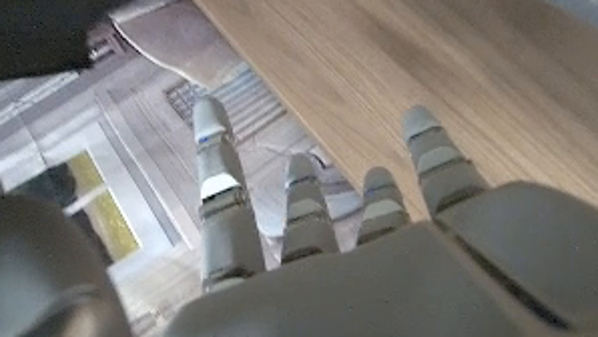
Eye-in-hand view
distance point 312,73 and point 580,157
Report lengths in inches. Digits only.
9.6
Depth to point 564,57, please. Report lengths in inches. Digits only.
9.0
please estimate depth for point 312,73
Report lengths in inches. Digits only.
17.1
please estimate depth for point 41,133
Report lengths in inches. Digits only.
21.6
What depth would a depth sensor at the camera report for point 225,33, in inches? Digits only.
23.1
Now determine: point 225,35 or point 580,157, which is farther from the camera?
point 225,35
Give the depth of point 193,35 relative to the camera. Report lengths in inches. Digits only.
24.6
